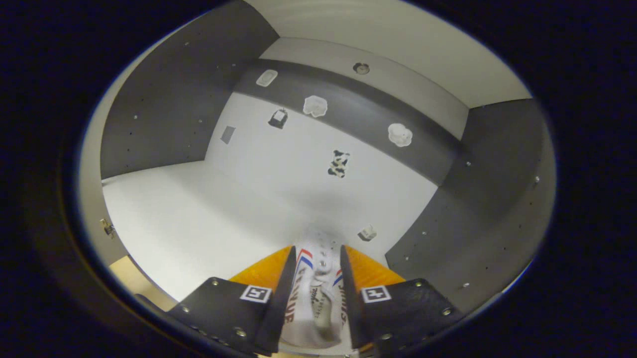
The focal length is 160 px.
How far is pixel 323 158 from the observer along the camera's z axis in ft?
0.935

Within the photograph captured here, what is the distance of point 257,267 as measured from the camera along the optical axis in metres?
0.097

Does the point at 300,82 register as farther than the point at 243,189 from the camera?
No

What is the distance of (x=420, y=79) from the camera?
0.213 metres

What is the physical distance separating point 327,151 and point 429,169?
0.673 ft

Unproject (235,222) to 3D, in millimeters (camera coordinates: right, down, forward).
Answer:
(-131, 70, 219)

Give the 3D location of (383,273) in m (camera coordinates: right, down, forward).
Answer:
(0.046, 0.073, 0.090)

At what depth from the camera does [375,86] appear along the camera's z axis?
0.778 ft

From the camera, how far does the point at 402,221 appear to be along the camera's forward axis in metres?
0.283

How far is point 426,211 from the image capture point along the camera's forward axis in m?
0.257

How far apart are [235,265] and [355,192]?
23.9 centimetres

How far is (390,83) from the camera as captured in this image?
0.753 feet

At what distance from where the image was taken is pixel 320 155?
0.934 ft

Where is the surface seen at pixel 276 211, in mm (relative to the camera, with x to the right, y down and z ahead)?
(-84, 65, 300)

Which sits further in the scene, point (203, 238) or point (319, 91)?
point (319, 91)

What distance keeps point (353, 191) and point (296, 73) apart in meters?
0.291

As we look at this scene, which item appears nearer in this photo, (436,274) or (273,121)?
(436,274)

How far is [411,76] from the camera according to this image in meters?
0.216

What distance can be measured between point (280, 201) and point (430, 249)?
0.971 feet

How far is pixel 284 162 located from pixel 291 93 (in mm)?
157

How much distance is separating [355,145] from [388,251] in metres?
0.262
